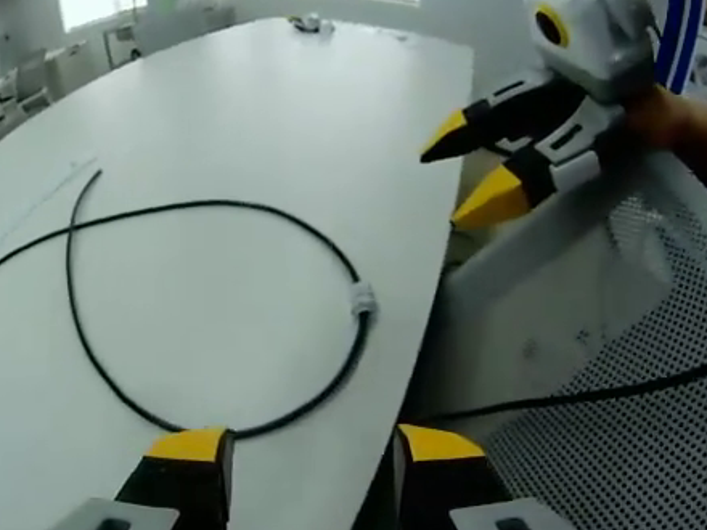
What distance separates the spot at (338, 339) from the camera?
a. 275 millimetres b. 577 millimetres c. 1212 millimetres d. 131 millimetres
a
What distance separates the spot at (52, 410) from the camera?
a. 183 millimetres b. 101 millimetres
a
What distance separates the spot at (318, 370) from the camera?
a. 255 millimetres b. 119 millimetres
a
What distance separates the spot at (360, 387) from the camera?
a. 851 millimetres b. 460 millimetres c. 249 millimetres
c
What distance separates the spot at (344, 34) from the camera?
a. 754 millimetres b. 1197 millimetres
b
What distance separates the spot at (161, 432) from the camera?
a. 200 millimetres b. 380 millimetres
a
